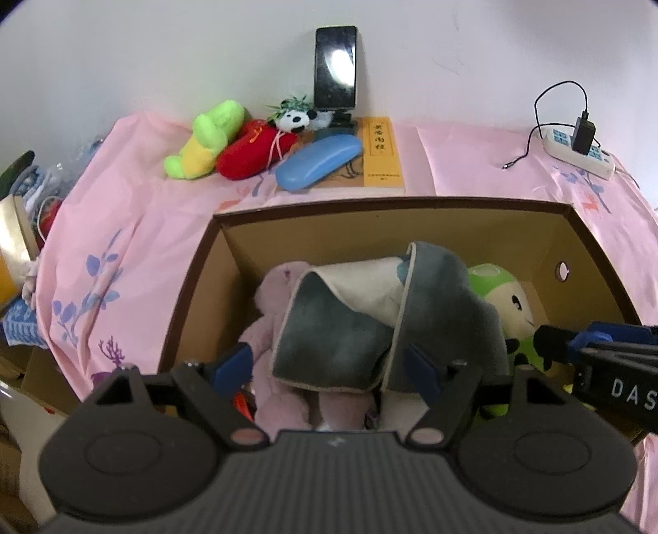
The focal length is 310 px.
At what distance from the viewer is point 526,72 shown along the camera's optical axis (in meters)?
0.409

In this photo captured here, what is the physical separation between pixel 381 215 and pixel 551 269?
18.2cm

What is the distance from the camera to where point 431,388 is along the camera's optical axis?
0.103 m

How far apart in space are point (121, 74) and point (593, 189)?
96.9cm

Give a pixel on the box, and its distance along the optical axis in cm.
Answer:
(193,296), 18.8 cm

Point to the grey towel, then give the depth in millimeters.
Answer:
(337,340), 205 millimeters

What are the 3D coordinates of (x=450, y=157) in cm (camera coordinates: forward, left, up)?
(44.7, -18.0, 18.8)

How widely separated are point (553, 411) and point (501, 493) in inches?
1.28

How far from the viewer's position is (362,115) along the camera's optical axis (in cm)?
53.6

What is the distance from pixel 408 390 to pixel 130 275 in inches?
14.64

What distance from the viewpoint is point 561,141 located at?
1.452ft

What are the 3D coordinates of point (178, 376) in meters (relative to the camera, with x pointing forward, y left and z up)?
(0.082, 0.050, -0.032)

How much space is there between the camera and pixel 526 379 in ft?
0.253

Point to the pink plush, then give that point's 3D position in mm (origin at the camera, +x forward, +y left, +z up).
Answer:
[271,324], at (224, 51, -38)

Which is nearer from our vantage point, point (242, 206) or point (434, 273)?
point (434, 273)

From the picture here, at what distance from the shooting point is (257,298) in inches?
9.67

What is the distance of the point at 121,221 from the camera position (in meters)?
0.404

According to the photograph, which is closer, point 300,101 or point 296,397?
point 296,397

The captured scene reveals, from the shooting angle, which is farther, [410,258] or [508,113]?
[508,113]

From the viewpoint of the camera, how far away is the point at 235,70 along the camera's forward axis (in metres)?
0.459
